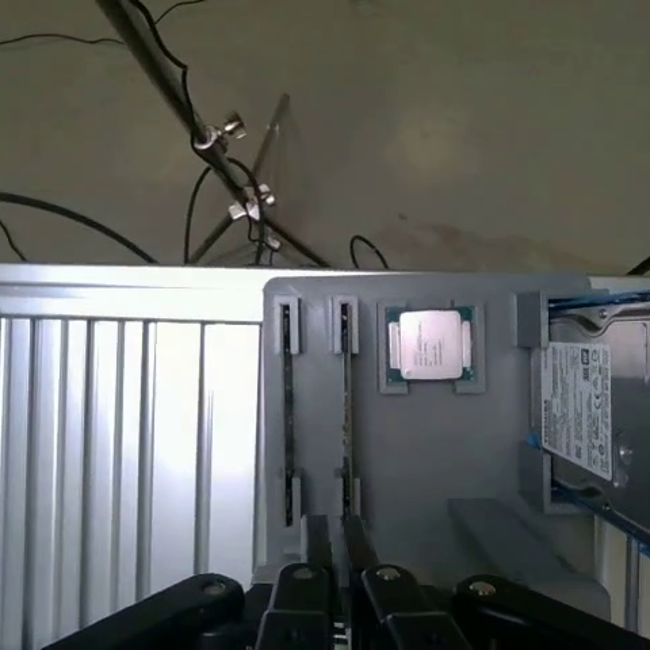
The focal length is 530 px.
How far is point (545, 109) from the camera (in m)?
1.215
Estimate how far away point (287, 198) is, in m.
1.237
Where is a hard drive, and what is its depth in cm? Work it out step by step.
Pixel: (624, 402)
Edge pixels: (627, 304), (629, 533)
Apparent span = √((629 - 627)² + (533 - 304)²) = 229 px
True span ≈ 9.8 cm
Distance = focal length · true span / apparent span = 530 · 9.8 / 229 = 22.7 cm
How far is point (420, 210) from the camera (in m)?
1.225
